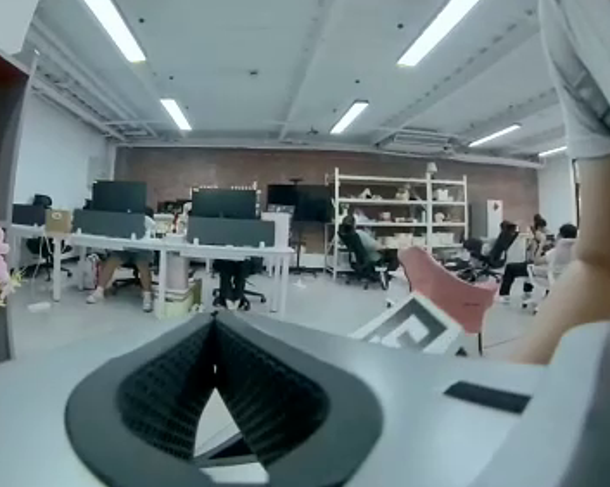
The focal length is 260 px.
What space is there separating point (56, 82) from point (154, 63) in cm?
170.6

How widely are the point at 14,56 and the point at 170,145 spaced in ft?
15.895

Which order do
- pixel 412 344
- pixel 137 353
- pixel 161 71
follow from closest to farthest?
pixel 137 353 → pixel 412 344 → pixel 161 71

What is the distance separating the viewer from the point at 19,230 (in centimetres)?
177.4

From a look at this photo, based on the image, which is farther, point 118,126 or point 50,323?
point 118,126

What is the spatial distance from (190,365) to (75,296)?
3.365 metres

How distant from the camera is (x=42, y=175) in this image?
2.530 metres

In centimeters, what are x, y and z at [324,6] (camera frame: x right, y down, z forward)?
(34.8, -209.9, 188.0)

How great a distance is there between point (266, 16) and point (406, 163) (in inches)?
177.19

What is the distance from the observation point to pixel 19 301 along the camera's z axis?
1667 mm

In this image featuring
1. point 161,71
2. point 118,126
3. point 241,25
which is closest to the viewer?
point 241,25

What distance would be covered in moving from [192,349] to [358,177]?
5557 mm

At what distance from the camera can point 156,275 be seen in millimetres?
2670

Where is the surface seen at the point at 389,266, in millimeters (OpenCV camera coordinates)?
(1346, 381, 4389)

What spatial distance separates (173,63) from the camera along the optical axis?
2.411 metres

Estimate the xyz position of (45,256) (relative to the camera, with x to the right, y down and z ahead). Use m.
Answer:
(-3.400, 0.348, 2.418)

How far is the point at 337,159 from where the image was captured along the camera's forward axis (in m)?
5.334

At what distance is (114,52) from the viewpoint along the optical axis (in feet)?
6.396

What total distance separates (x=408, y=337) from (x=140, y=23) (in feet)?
10.116

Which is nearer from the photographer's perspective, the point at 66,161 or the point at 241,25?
the point at 241,25

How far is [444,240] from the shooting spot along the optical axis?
214.44 inches

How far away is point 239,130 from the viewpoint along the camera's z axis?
4677 millimetres

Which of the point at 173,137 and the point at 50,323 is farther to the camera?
the point at 173,137
